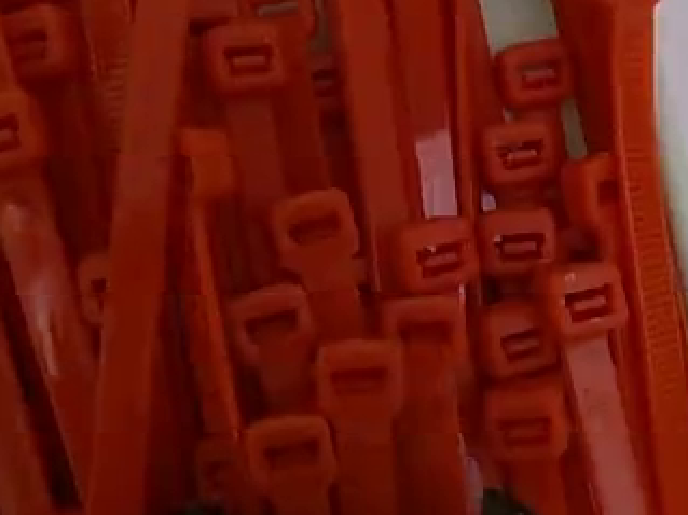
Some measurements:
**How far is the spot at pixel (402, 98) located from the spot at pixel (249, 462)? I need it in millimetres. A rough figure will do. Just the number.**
46

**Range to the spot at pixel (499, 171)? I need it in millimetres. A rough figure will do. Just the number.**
104

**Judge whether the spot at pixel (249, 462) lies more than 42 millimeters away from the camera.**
yes

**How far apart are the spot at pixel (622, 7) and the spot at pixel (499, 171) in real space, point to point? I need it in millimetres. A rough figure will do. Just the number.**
24

